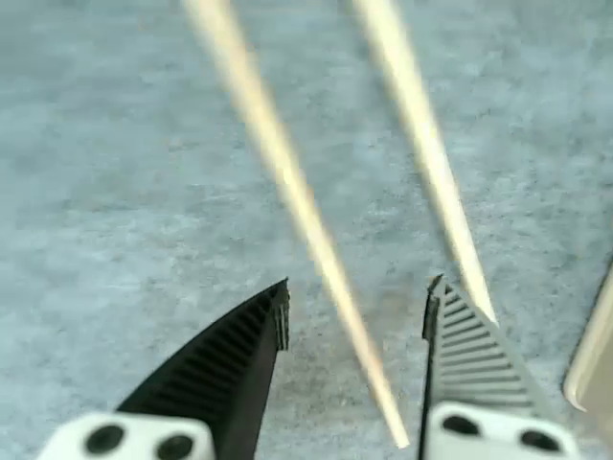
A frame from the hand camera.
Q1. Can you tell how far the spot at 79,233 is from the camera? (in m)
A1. 0.129

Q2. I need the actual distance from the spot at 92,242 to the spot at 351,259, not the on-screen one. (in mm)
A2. 79

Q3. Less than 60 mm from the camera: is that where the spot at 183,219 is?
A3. no

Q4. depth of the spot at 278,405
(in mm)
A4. 175

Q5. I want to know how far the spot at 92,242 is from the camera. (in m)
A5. 0.131

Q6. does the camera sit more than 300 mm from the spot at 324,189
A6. no

